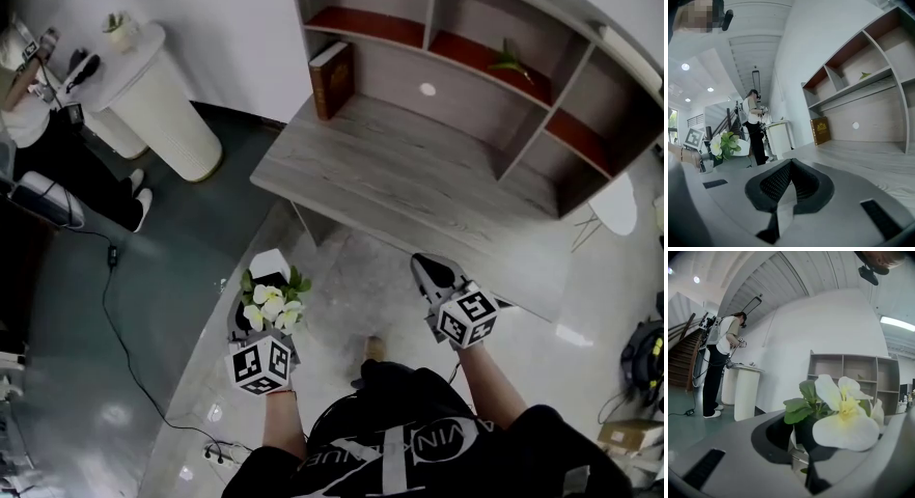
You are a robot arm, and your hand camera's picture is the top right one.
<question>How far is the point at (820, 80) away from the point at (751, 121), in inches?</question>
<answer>48.6 in</answer>
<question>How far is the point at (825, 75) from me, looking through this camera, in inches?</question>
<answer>Close to 19.4 in.</answer>
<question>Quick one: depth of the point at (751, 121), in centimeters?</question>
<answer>I'd say 123.0 cm.</answer>
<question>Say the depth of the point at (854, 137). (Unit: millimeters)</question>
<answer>The camera is 419 mm from the point at (854, 137).</answer>
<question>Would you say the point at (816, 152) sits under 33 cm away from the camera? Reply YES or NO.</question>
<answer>NO</answer>
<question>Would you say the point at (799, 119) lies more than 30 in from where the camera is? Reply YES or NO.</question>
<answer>YES</answer>
